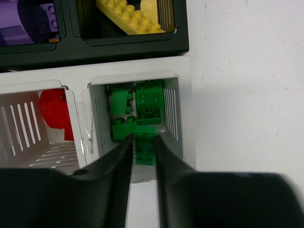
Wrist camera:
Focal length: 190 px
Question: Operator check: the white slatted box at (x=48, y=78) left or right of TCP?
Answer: Looks like left.

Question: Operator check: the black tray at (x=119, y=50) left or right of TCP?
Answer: Looks like left.

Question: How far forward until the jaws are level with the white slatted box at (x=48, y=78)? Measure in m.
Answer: Still 0.034 m.

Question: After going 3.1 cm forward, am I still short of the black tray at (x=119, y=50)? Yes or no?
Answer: yes

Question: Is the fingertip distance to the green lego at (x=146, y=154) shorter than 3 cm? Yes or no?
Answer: yes

